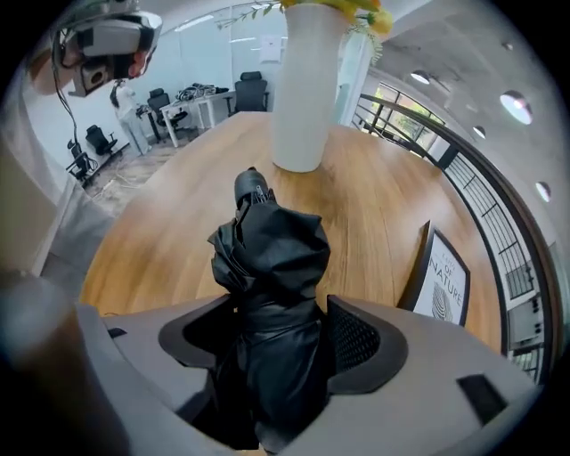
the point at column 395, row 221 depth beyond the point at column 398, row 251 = 0.034 metres
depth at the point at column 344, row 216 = 0.209 metres
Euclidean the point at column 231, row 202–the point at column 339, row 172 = 0.232 metres
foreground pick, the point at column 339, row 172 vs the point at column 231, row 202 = the point at column 231, row 202
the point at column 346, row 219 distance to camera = 0.207 metres
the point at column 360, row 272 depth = 0.164 metres
